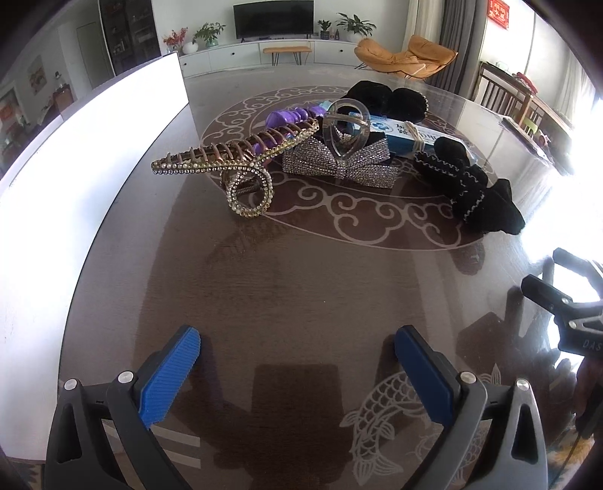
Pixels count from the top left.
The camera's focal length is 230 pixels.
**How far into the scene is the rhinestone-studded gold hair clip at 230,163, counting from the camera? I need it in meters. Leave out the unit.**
0.115

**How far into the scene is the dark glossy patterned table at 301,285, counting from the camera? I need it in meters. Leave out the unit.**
0.126

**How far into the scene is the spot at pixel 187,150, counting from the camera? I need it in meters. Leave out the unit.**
0.201

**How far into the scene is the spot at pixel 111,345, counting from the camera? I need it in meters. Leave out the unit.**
0.104

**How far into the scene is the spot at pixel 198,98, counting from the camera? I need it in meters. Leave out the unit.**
0.293

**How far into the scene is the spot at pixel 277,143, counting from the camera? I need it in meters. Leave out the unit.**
0.122

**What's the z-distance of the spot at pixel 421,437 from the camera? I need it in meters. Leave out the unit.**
0.080

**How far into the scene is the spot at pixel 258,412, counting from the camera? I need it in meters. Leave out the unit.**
0.092

